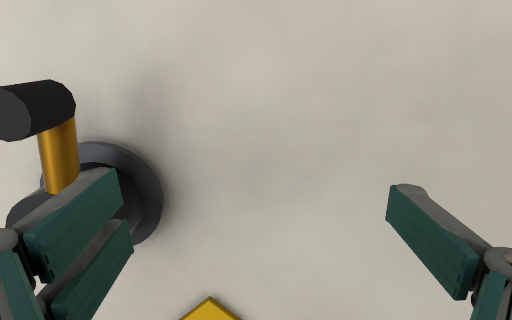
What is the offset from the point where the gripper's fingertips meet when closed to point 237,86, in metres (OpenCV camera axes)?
(-0.014, -0.077, 0.083)

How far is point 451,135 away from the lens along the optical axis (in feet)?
0.747

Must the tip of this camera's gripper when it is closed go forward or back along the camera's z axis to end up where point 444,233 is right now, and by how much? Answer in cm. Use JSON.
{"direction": "back", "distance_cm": 3.7}

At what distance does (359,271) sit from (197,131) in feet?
0.671

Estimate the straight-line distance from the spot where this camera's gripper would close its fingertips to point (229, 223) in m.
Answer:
0.135

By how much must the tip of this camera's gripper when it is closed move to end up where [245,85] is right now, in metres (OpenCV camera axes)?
(-0.008, -0.078, 0.083)

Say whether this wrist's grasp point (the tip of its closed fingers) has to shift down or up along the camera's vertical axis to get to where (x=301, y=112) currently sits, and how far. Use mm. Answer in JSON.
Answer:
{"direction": "up", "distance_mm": 58}

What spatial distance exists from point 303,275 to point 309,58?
202 millimetres

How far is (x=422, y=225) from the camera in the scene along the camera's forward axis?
0.342ft

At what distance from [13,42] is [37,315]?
0.754 ft

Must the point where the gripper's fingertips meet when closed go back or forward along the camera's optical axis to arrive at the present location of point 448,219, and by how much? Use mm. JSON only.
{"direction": "back", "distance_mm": 31}

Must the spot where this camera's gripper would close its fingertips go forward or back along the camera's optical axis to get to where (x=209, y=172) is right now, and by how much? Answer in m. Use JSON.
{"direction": "forward", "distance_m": 0.109}

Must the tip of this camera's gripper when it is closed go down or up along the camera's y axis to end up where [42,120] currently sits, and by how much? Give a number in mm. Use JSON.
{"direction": "up", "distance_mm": 41}

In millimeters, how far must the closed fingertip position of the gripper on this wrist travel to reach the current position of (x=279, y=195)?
119

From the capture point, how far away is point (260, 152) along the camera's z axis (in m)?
0.234

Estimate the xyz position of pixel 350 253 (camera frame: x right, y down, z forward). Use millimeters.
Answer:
(90, 89, 270)

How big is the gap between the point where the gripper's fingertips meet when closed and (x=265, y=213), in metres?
0.127

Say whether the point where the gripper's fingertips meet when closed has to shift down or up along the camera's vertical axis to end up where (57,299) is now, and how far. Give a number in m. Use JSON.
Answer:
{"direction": "down", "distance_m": 0.022}

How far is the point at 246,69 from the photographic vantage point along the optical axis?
0.210 meters

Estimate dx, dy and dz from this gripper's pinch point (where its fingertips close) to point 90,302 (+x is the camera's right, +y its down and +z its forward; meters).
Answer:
(-0.060, 0.030, -0.028)
